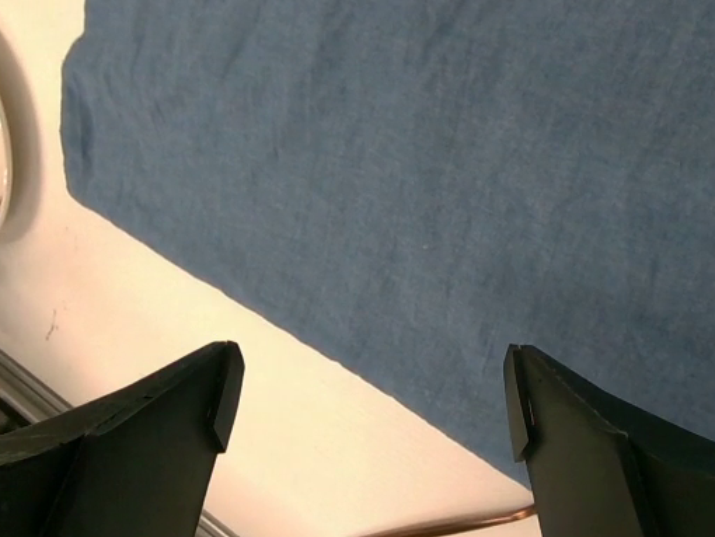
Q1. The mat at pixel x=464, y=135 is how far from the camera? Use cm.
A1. The depth is 24.0 centimeters.

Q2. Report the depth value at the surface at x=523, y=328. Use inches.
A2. I'd say 9.6 inches.

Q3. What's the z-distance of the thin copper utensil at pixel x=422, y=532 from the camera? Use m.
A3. Roughly 0.309 meters from the viewpoint.

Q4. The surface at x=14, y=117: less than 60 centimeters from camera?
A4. Yes.

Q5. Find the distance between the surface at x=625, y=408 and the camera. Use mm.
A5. Roughly 93 millimeters.

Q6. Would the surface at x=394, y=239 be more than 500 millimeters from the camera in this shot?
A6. No.

